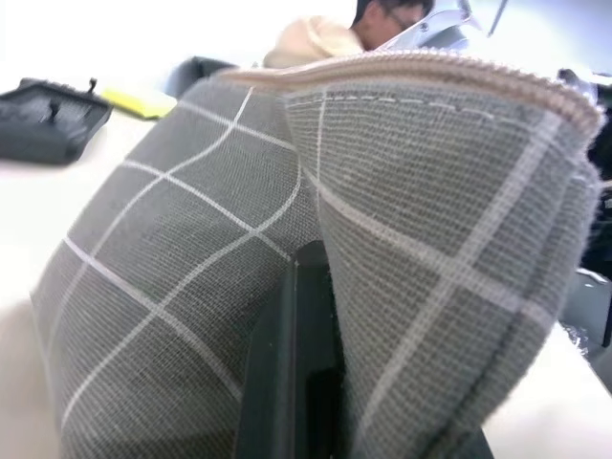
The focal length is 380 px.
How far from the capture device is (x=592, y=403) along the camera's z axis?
0.264 metres

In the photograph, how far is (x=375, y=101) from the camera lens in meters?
0.066

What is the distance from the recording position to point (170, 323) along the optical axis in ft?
0.275

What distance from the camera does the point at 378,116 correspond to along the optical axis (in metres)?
0.064

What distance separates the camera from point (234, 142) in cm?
11.7

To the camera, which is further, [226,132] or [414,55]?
[226,132]

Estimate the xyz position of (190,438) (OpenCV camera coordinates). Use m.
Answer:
(-0.022, 0.040, 0.073)

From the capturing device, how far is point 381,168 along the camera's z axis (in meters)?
0.061

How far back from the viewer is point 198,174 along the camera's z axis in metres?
0.115

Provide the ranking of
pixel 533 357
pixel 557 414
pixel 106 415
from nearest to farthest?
pixel 533 357
pixel 106 415
pixel 557 414

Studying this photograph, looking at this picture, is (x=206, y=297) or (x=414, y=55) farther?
(x=206, y=297)

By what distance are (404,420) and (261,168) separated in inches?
2.99

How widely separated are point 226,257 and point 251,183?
2.5cm

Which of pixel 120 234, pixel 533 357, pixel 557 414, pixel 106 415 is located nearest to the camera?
pixel 533 357

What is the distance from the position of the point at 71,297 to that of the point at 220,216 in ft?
0.157

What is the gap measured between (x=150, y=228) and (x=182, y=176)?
2.1cm

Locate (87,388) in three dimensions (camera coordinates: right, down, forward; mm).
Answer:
(-48, 35, 83)

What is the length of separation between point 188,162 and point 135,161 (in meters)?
0.027

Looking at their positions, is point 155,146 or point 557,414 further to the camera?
point 557,414

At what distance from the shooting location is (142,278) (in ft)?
0.306

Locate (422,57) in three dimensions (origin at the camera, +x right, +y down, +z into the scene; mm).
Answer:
(19, -28, 61)

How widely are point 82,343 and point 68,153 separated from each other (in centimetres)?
35.0

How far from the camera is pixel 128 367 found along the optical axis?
0.081 metres
